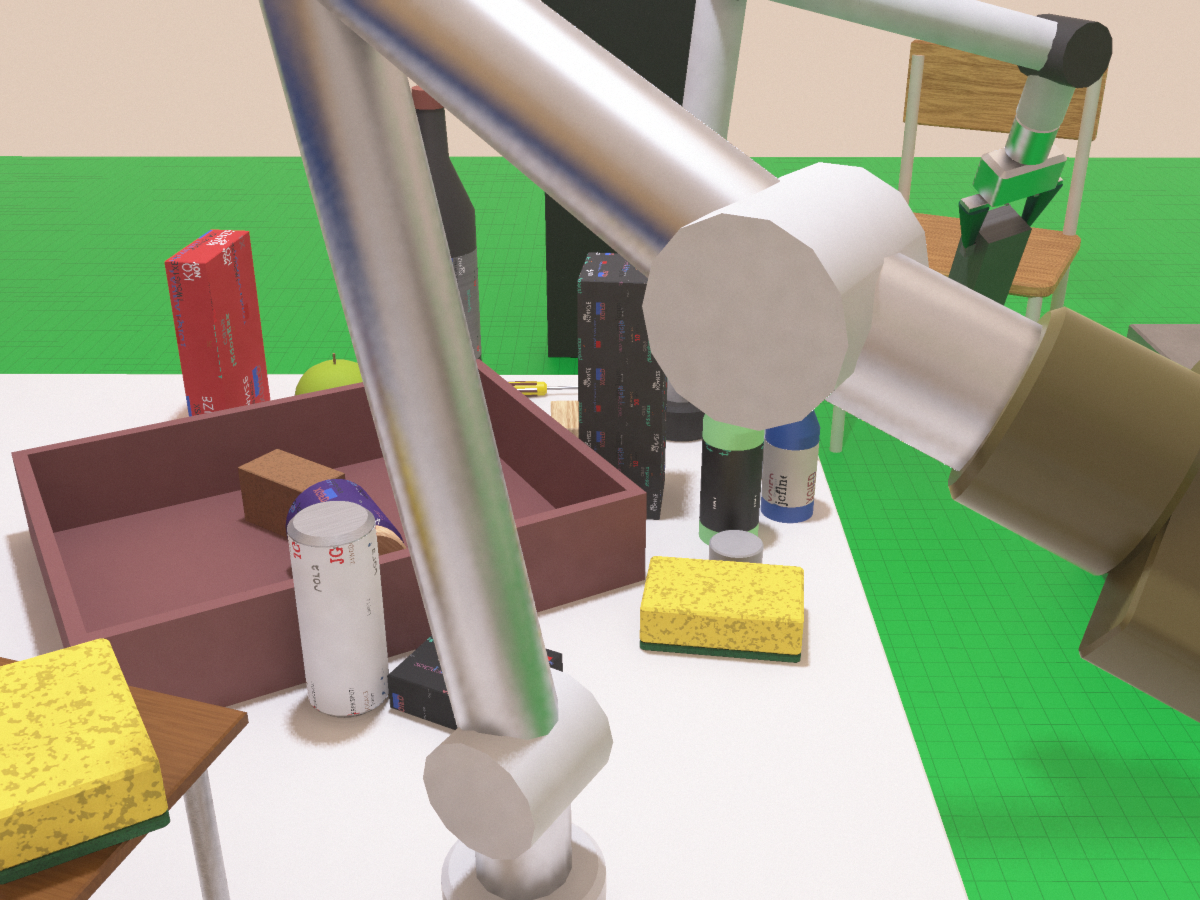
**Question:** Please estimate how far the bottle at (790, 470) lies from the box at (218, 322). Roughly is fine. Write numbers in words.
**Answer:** fifty-two centimetres

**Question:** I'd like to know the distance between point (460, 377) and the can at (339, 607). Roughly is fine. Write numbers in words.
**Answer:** twenty-eight centimetres

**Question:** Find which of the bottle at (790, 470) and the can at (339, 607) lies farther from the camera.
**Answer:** the bottle

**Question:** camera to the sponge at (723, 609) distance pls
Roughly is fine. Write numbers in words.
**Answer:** eighty-six centimetres

